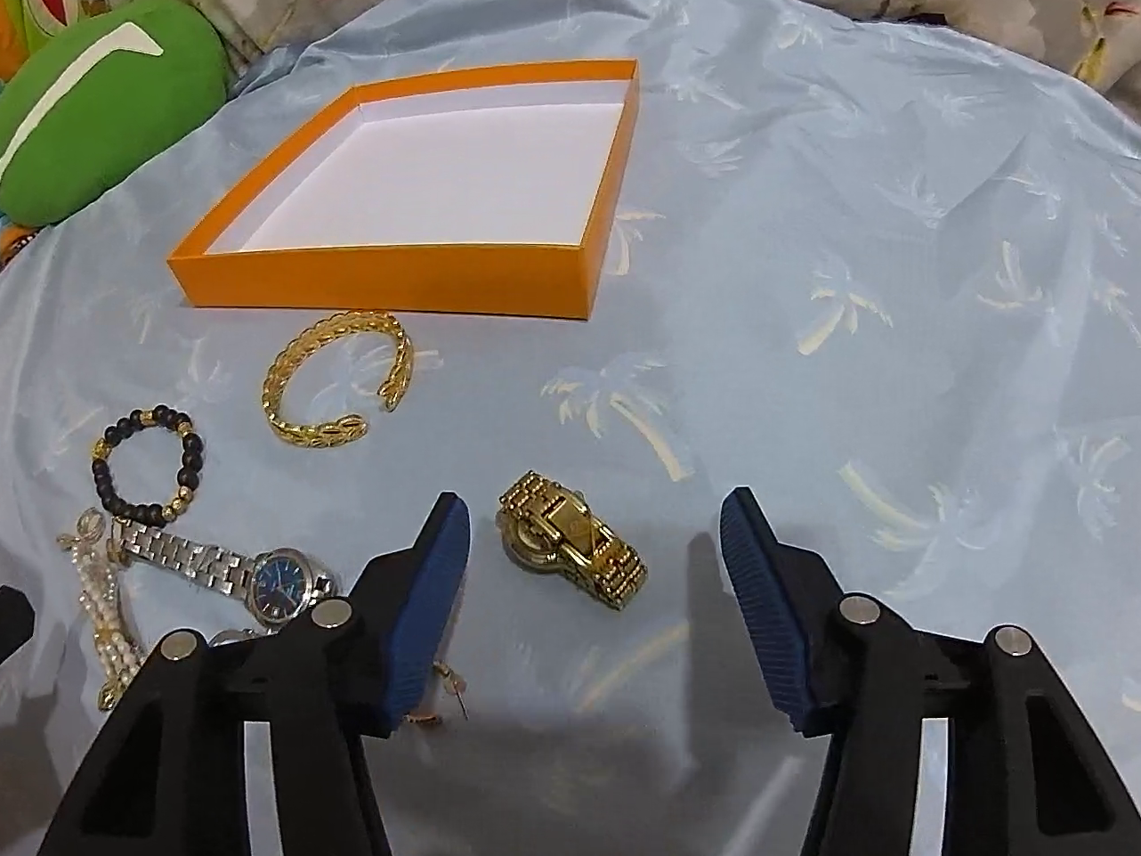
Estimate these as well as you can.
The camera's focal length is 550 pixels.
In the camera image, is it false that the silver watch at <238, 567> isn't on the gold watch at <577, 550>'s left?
yes

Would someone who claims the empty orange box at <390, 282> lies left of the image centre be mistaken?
no

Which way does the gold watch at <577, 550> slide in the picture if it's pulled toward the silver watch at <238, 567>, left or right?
left

